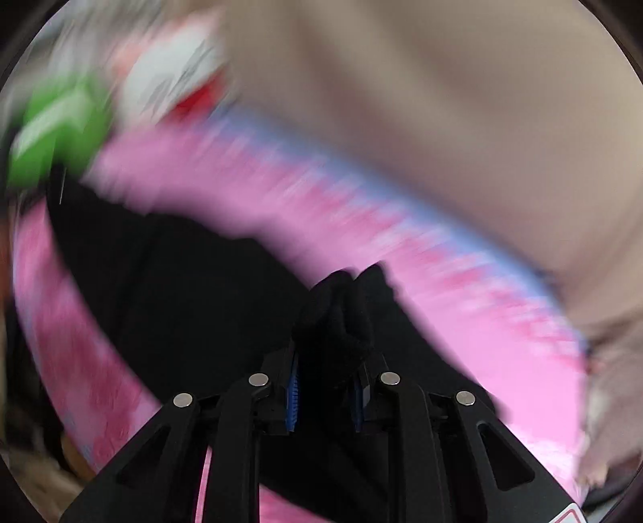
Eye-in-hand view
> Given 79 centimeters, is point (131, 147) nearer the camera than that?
yes
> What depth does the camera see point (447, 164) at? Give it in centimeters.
approx. 35.7 centimeters
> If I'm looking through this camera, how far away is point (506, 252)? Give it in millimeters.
approx. 434 millimeters
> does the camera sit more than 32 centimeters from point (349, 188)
yes
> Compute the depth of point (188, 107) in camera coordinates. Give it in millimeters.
approx. 519 millimeters
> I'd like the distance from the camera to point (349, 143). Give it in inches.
approx. 18.4 inches
